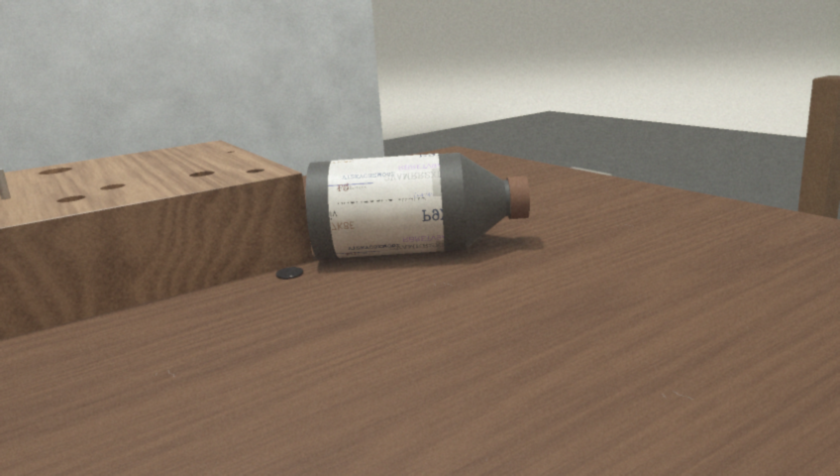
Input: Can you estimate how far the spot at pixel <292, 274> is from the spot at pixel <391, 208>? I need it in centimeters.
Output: 8.1
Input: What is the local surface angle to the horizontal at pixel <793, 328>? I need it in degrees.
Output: 0
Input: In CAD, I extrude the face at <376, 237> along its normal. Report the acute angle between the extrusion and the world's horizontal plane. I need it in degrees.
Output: 22
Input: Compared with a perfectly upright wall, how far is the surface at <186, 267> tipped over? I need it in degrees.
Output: 0
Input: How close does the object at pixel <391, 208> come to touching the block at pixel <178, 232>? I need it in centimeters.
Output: 0.5
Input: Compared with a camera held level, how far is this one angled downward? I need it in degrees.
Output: 18
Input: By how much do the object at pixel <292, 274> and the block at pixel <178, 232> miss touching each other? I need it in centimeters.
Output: 0.6
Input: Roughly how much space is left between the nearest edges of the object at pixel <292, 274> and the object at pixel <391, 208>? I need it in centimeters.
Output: 1.3
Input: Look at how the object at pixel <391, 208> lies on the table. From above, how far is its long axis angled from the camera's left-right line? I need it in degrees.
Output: 0
